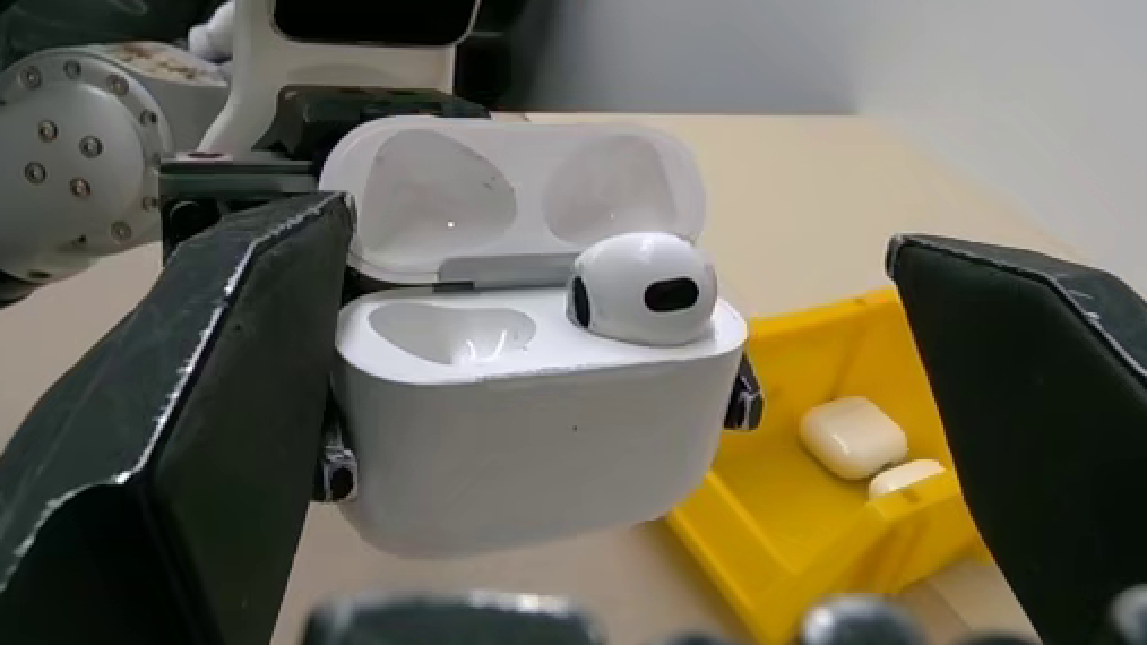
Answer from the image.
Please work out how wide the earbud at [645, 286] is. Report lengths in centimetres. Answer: around 1.9 centimetres
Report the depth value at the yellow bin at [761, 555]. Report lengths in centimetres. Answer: around 33.1 centimetres
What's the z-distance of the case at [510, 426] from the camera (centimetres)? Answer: around 10.4 centimetres
